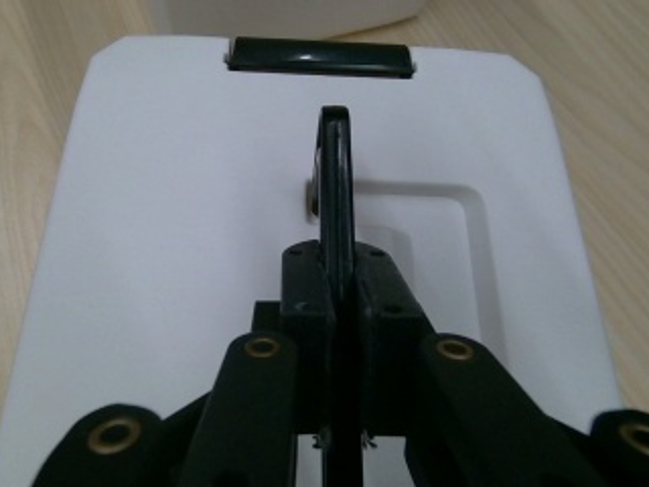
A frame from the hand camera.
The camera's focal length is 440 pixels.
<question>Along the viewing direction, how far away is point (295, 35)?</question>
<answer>It's about 241 mm away.</answer>
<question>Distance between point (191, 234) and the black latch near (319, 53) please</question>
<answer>Close to 85 mm.</answer>
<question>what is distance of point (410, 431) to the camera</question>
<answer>Roughly 75 mm.</answer>
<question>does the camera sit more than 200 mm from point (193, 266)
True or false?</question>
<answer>False</answer>
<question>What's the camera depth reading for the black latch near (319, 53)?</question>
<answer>Close to 164 mm.</answer>
